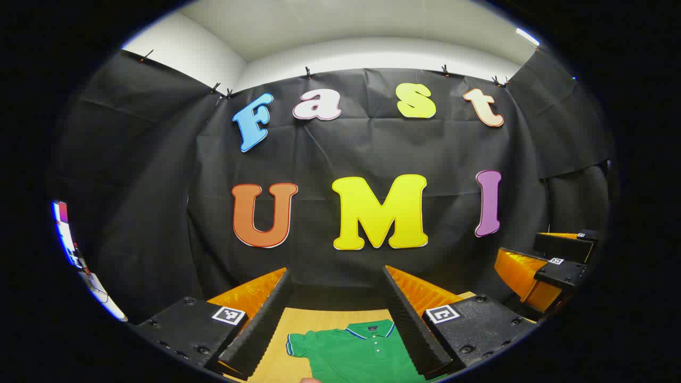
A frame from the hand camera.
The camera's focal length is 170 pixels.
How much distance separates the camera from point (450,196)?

20.6 inches

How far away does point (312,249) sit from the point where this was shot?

20.9 inches

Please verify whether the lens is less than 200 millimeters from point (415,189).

No

